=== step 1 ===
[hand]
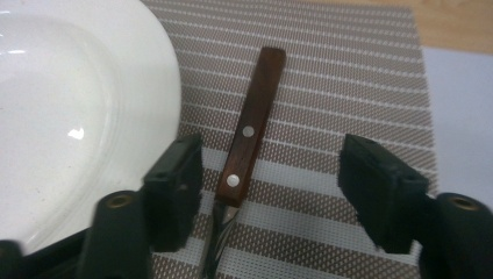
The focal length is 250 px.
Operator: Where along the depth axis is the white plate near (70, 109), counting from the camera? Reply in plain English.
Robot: Maybe 139 mm.
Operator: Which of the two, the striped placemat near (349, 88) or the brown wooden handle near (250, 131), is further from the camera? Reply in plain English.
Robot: Farther: the striped placemat
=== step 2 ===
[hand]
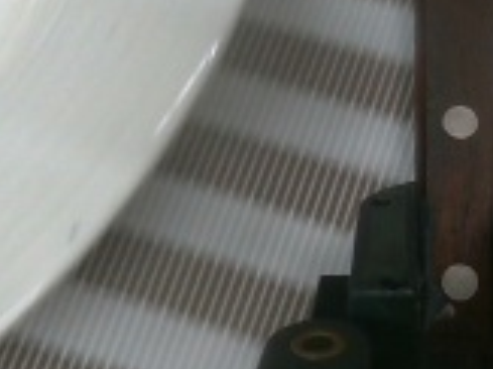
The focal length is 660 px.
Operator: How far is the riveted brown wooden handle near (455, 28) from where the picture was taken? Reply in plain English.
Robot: Maybe 91 mm.
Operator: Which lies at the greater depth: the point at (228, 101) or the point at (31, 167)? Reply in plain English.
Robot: The point at (228, 101) is more distant.
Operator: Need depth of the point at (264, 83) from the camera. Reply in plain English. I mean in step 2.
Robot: It's 125 mm away.
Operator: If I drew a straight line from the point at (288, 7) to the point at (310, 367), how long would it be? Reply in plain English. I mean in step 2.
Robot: 82 mm or so.
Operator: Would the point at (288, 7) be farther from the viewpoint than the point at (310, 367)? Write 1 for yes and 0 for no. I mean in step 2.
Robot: 1
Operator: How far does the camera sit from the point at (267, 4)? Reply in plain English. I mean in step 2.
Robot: The depth is 130 mm.
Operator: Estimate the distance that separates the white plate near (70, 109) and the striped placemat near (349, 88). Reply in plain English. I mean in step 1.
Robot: Close to 161 mm.
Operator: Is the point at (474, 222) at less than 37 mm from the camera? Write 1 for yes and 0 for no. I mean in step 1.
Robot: 0
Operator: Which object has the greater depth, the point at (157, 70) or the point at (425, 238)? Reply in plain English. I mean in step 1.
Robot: Probably the point at (157, 70).
